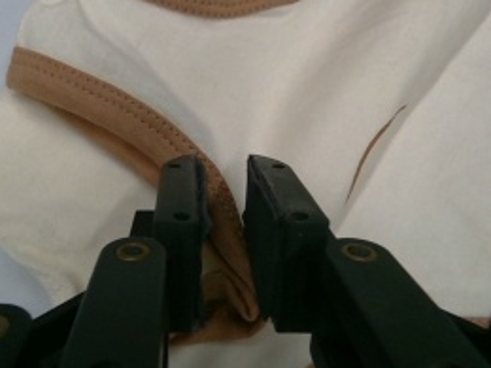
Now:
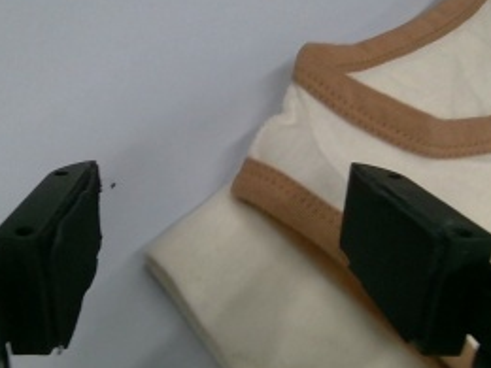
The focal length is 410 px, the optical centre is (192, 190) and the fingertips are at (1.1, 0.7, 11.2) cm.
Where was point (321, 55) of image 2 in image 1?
out of view
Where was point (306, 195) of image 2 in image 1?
[72, 74]
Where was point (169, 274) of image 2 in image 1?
out of view
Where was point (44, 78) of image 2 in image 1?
out of view
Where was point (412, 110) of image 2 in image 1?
out of view
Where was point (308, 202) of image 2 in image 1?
[76, 81]
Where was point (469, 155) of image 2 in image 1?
[256, 11]
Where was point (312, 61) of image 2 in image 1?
out of view
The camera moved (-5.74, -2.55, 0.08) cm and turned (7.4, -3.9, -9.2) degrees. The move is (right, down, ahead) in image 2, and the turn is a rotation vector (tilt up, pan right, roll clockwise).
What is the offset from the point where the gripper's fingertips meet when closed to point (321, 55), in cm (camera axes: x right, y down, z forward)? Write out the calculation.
Same point in image 1: out of view, so can't triangulate
Depth by eye ≈ 14.9 cm
Right of the camera = (x − centre x) × depth / focal length = (321 − 192) × 14.9 / 410 = 4.7 cm
Down from the camera = (y − centre y) × depth / focal length = (55 − 190) × 14.9 / 410 = -4.9 cm
From the fingertips = (right, down, depth) − fingertips = (4.7, -4.9, 14.9) − (1.1, 0.7, 11.2) = (3.6, -5.6, 3.7) cm
Would the fingertips close on that exact spot? no
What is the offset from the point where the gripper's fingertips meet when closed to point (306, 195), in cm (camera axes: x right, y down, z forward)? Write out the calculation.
Same point in image 1: (72, 74)
Lens distortion: small
With the camera's turn undone = (72, 74) rotated by (-7.4, 3.9, 9.2) degrees = (120, 116)
Shift in x = 120 − 306 = -186 px
Pixels from centre = 120 − 192 = -72 px
Depth = (focal length × move right − pixels from centre × move ahead) / shift = (410 × (-5.74) − (-72) × 0.08) / (-186) = (-2353.4 − (-5.76)) / (-186) = -2347.64 / (-186) = 12.6 cm
Right of the camera = (x − centre x) × depth / focal length = (306 − 192) × 12.6 / 410 = 3.5 cm
Down from the camera = (y − centre y) × depth / focal length = (195 − 190) × 12.6 / 410 = 0.2 cm
From the fingertips = (right, down, depth) − fingertips = (3.5, 0.2, 12.6) − (1.1, 0.7, 11.2) = (2.4, -0.5, 1.4) cm
Would the fingertips close on that exact spot? maybe
